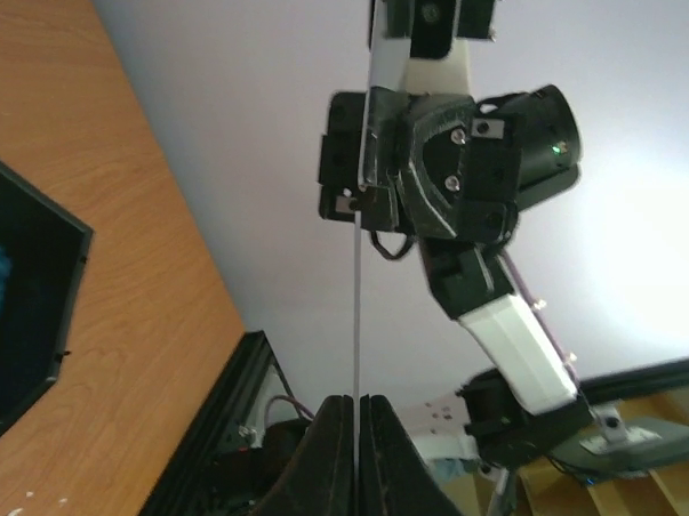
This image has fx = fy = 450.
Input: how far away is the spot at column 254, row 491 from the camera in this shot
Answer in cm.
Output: 53.7 centimetres.
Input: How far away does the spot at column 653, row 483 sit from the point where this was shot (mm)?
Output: 3254 millimetres.
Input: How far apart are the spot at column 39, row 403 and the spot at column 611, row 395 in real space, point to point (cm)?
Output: 89.4 centimetres.
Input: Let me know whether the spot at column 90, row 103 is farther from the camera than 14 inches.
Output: Yes.
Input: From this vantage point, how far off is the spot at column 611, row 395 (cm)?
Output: 82.6 centimetres.
